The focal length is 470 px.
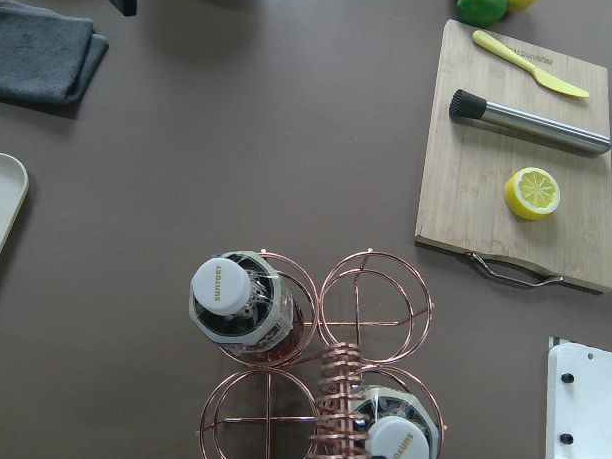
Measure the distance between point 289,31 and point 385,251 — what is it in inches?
12.39

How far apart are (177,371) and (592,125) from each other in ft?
1.999

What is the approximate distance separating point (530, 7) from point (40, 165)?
703 mm

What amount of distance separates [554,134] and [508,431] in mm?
359

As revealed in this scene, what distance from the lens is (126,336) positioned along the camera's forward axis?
17.50 inches

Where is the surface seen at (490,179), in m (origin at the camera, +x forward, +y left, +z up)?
(0.565, -0.223, 0.060)

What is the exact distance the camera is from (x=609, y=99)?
66.0 cm

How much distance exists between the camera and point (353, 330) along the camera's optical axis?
0.483m

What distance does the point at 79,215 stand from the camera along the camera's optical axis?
478 millimetres

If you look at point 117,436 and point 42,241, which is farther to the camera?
point 42,241

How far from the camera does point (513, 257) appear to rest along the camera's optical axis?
1.740 feet

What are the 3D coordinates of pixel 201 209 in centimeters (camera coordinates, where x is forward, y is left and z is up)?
(50.2, 11.3, 2.2)

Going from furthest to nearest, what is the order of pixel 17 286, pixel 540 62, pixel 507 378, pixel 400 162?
pixel 540 62
pixel 400 162
pixel 507 378
pixel 17 286

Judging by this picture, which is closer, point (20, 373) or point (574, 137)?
point (20, 373)

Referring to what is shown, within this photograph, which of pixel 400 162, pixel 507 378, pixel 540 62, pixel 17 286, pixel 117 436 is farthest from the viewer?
pixel 540 62

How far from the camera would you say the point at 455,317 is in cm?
50.7

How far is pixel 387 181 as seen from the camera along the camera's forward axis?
21.73 inches

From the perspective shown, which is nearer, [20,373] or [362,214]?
[20,373]

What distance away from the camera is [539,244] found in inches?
21.37

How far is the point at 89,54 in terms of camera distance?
1.769ft

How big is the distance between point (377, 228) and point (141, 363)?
0.932 ft

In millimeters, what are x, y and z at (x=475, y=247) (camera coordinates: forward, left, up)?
(527, -191, -20)

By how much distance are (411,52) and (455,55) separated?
6.0 cm
